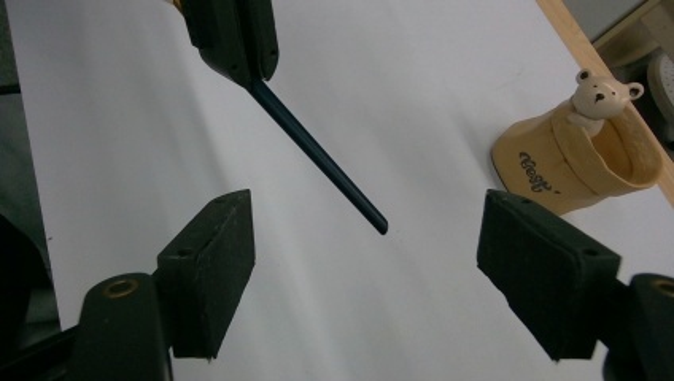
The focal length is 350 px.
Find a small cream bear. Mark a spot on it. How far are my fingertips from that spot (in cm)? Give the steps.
Where the fingertips would meet: pixel (363, 210), depth ≈ 11.2 cm
Small cream bear: pixel (603, 96), depth ≈ 20.6 cm
Ahead = object depth - fingertip depth = 20.6 - 11.2 = 9.4 cm
Right of the fingertips ≈ 15.1 cm
Down from the fingertips ≈ -6.3 cm
Total distance = √(ahead² + right² + down²) = √(9.4² + 15.1² + (-6.3)²) = 18.9 cm
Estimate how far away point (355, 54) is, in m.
0.292
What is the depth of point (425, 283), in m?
0.233
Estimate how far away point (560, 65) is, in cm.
37.6
